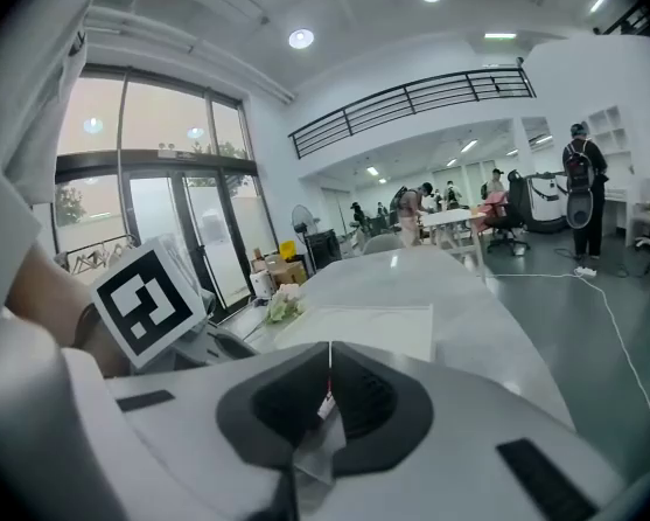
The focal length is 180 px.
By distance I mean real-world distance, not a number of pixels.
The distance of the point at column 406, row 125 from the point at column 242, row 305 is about 4.93m.
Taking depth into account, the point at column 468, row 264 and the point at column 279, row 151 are 4.64m apart.
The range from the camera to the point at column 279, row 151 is 3.91m.
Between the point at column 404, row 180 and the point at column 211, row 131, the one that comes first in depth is the point at column 211, row 131.
